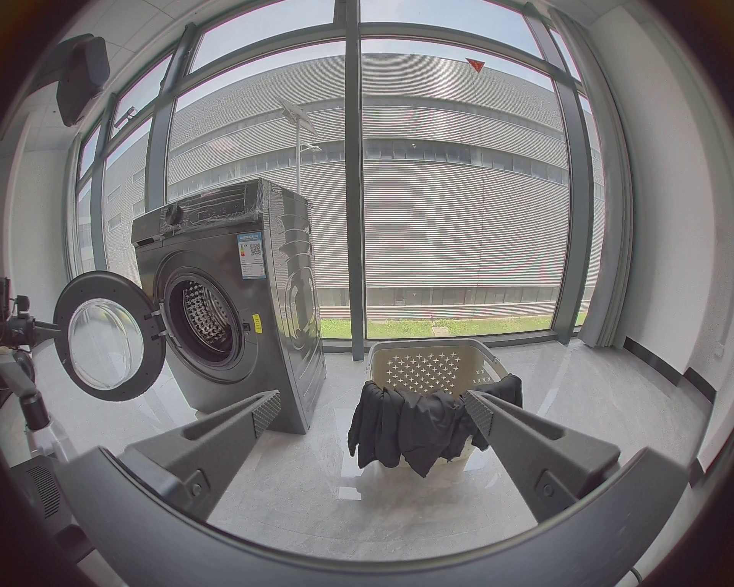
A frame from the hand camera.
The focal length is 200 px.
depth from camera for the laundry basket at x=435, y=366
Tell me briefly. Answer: Maybe 64.7 cm.
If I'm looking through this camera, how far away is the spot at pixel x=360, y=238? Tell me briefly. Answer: Estimated at 90.6 cm.
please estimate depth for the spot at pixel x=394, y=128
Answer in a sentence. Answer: It's about 83.8 cm away.
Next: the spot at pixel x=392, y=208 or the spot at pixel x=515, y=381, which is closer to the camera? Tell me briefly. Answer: The spot at pixel x=515, y=381, I think.
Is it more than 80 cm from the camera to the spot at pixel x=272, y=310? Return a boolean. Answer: False
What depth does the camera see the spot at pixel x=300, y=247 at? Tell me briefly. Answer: About 64.0 cm from the camera.
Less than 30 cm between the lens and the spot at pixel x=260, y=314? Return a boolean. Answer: False
